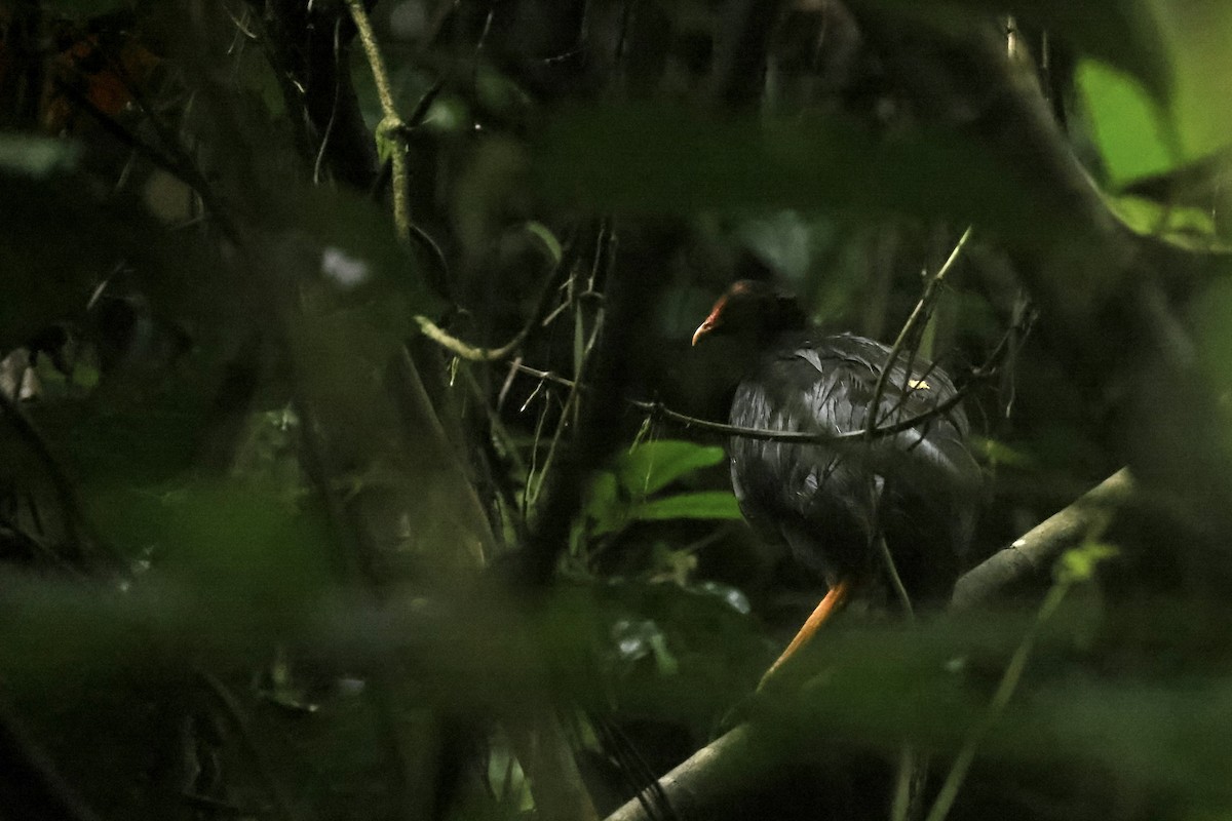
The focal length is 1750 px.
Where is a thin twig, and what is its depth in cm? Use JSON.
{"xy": [910, 328], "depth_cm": 104.0}
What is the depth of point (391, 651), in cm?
65.8
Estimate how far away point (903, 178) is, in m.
0.627
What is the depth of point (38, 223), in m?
0.714
